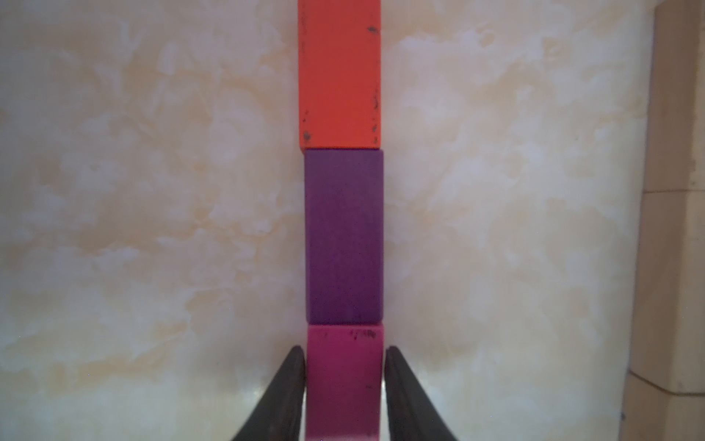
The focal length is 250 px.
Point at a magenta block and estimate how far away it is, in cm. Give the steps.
Pixel: (343, 385)
Edges: (306, 382), (380, 382)
Span in pixels = 380 − 306 = 74 px
Physical span ≈ 2.6 cm
Distance = focal length × physical span / span in pixels = 250 × 2.6 / 74 = 8.8 cm
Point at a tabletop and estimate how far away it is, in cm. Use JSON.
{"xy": [153, 190], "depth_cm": 10.0}
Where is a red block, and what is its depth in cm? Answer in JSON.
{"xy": [339, 72], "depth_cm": 8.7}
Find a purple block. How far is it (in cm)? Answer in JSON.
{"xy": [343, 236], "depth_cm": 8.9}
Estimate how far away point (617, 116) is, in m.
0.108
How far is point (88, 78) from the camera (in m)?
0.098
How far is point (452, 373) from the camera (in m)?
0.109
